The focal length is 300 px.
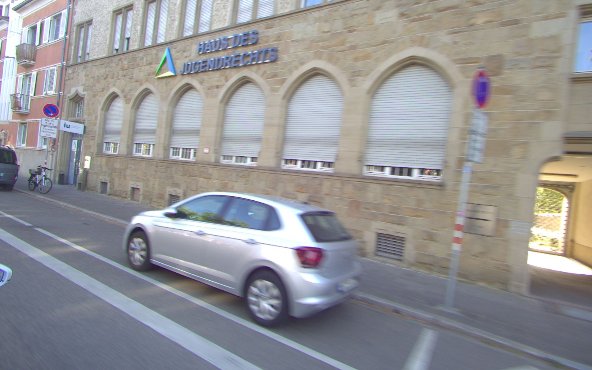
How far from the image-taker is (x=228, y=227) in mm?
3930

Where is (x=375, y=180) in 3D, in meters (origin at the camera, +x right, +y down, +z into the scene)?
(1.93, -0.29, 7.49)

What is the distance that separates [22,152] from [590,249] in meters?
30.2

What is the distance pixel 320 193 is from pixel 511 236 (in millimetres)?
4347

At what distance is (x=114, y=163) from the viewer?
14.0m

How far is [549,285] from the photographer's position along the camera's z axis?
7.01 m

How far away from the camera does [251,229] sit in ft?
12.5

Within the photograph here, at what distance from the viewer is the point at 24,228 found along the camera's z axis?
22.3ft

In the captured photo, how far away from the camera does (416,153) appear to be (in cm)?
734

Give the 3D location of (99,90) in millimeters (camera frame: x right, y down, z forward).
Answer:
(-9676, -4859, 14903)

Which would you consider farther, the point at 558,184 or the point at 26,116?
the point at 26,116

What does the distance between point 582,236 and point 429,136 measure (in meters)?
9.95

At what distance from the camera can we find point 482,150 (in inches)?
192

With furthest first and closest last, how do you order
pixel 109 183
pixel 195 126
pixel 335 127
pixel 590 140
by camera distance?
pixel 109 183 > pixel 195 126 > pixel 335 127 > pixel 590 140

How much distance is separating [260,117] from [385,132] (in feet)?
13.8

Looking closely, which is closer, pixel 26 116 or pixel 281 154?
pixel 281 154

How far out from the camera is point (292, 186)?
28.8ft

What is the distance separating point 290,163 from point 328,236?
570 cm

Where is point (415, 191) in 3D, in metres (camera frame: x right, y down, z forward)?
(2.74, -0.04, 7.03)

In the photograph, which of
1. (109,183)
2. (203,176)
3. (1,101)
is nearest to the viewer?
(203,176)

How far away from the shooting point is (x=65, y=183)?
17.3m

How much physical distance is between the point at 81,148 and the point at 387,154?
54.2 feet

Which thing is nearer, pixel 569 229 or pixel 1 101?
pixel 569 229
